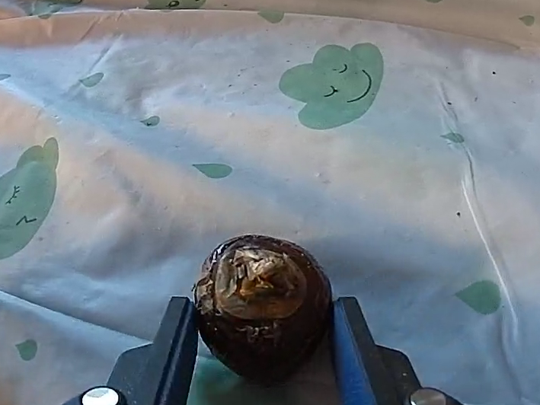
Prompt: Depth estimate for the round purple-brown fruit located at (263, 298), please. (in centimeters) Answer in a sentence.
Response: The distance from the camera to the round purple-brown fruit located at (263, 298) is 11 cm.

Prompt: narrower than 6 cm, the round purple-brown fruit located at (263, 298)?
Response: yep

